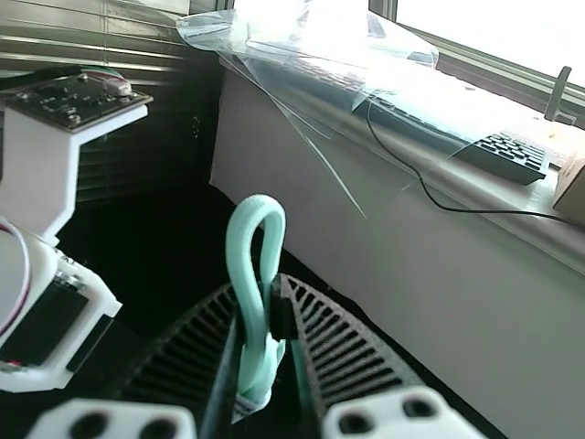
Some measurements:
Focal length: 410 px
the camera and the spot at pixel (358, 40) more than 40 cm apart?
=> Yes
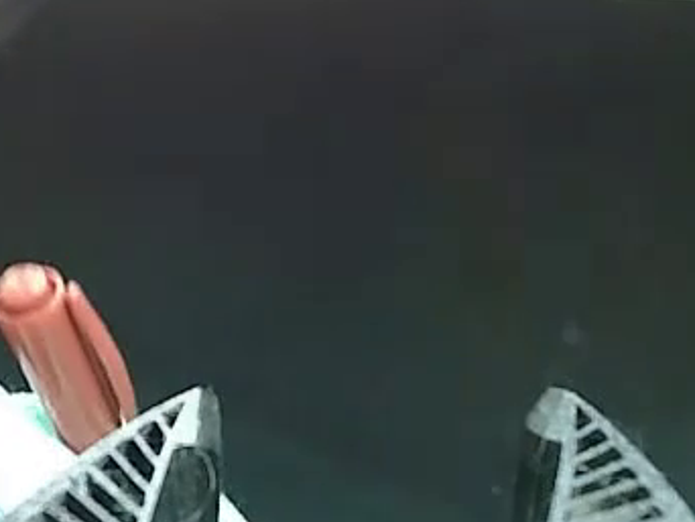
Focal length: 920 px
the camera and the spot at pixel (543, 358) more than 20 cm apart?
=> Yes
